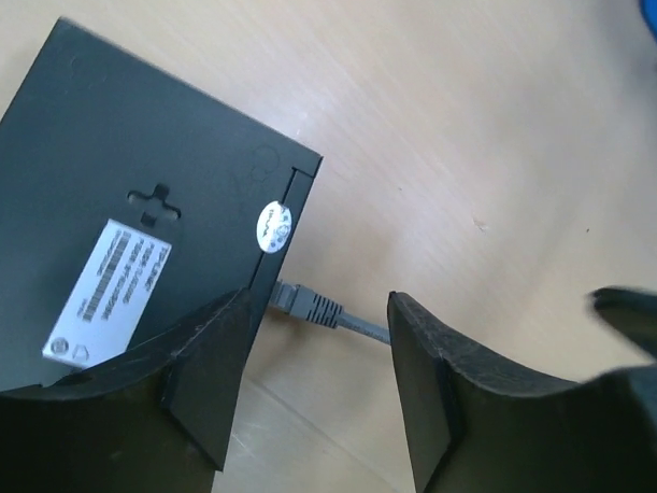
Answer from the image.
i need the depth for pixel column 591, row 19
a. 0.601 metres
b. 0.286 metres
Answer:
b
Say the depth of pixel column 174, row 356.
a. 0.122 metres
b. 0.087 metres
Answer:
b
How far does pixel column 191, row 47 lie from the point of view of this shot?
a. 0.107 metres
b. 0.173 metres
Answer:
b
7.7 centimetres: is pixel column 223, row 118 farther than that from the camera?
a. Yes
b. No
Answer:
a
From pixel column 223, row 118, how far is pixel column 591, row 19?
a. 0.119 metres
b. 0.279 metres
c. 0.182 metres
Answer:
b
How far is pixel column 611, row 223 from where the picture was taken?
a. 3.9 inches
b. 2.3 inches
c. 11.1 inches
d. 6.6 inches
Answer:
c
